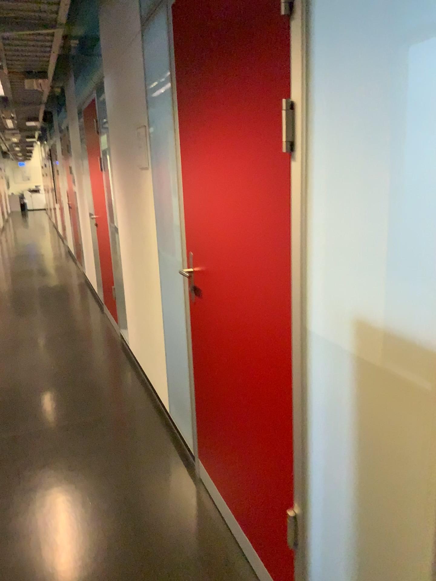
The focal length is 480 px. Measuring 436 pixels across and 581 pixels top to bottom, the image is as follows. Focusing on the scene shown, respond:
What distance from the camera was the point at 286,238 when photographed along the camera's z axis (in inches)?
48.8

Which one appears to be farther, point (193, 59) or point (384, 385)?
point (193, 59)

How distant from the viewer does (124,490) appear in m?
2.29

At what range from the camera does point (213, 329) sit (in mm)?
1894

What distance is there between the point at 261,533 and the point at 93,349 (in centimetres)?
278

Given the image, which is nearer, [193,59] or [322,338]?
[322,338]

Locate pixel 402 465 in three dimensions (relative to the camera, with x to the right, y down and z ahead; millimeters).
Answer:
(360, 353, 940)

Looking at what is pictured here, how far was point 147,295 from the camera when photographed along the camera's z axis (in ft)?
10.4

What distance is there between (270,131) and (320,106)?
21cm

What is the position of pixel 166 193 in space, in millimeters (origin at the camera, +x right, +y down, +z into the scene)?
(-250, -445, 2354)

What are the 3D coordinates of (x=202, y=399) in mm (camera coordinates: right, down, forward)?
(-68, 524, 2195)

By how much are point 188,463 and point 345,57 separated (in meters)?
2.04

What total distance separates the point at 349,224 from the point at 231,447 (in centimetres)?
116

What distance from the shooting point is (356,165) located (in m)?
0.96

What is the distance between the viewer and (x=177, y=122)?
204 cm

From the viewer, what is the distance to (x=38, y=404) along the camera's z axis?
10.5ft

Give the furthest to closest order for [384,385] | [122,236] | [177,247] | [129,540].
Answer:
1. [122,236]
2. [177,247]
3. [129,540]
4. [384,385]

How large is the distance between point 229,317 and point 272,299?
37 cm

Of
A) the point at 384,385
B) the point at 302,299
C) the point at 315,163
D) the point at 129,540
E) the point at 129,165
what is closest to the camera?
the point at 384,385

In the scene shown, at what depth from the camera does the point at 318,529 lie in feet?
4.28

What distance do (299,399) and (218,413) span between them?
0.74 meters

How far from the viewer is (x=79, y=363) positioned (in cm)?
386

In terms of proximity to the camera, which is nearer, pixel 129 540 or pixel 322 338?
pixel 322 338
